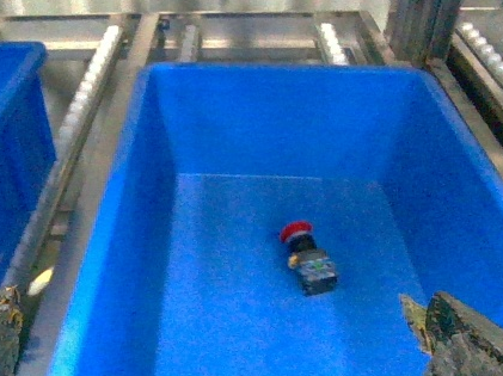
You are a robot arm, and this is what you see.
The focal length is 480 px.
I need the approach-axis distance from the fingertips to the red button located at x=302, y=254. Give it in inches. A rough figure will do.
Still 13 in.
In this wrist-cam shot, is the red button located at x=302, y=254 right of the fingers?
yes
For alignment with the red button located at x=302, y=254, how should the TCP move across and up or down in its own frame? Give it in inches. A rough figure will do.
It's 5 in right and 10 in down in the gripper's frame.
